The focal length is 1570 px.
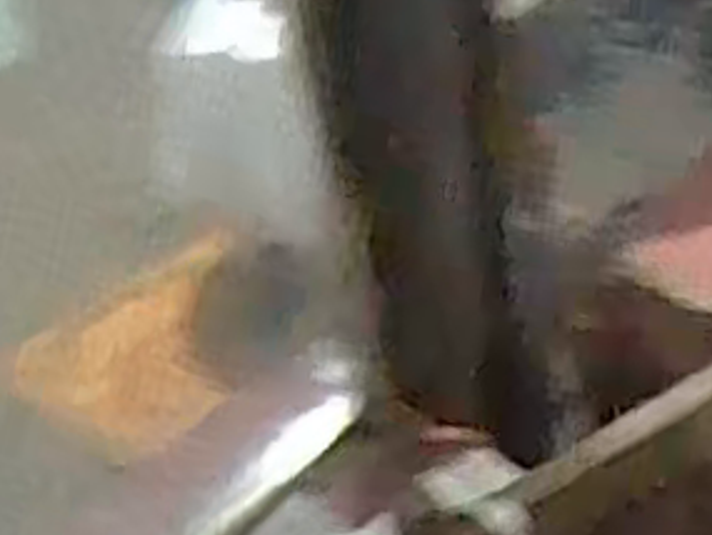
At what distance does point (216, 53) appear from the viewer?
128.5cm

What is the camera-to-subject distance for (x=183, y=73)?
54.06 inches

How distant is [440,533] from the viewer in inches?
34.65

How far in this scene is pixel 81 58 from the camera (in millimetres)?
2120

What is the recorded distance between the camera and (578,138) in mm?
1260

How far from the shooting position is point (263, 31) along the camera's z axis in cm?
121.4

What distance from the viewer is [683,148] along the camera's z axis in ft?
4.048

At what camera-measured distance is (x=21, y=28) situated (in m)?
0.792

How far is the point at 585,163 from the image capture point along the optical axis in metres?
1.280
